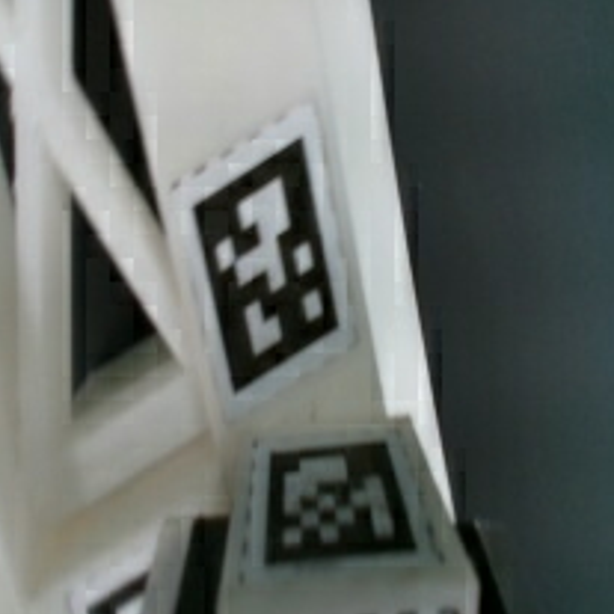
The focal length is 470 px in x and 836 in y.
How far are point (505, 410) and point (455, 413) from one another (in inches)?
0.82

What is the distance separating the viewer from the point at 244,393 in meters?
0.086

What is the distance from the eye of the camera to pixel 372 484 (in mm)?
71

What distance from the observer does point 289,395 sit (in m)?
0.087

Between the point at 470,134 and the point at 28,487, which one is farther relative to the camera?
the point at 470,134

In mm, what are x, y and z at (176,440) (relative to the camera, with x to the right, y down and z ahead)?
(-27, 15, 95)

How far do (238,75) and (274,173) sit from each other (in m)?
0.011

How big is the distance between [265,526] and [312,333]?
0.084 feet

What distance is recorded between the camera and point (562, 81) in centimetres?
17.5

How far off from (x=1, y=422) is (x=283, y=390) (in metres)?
0.056

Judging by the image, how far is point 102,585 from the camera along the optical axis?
90 mm

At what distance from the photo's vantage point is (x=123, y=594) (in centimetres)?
9.1

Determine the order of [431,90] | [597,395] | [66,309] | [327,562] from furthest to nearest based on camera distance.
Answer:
[597,395]
[431,90]
[66,309]
[327,562]

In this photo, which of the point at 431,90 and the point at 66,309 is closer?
the point at 66,309

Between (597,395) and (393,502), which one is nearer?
(393,502)

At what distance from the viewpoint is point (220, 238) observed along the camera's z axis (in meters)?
0.082

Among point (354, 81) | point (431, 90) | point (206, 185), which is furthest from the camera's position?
point (431, 90)

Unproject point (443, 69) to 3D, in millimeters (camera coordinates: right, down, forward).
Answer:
(50, -49, 172)

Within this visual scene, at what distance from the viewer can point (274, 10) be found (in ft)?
0.255

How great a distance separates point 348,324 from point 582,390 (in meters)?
0.152

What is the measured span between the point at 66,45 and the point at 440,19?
126mm

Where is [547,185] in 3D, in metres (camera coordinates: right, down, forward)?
(0.092, -0.026, 0.181)

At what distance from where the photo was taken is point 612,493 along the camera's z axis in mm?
202
